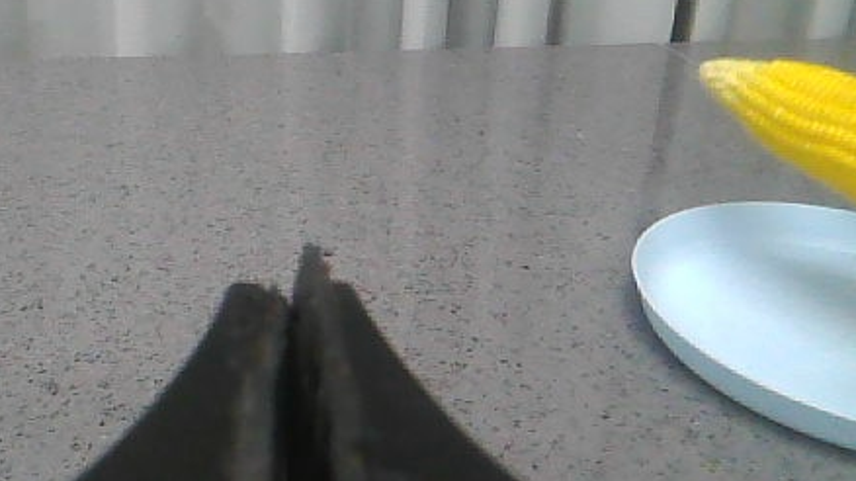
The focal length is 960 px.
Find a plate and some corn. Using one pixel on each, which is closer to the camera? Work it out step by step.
Plate: pixel (786, 302), depth ≈ 44.2 cm
Corn: pixel (847, 128), depth ≈ 38.9 cm
Compare the depths: 38.9 < 44.2
Closer: corn
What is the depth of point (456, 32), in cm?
83.4
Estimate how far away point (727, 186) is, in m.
0.564
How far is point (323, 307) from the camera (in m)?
0.109
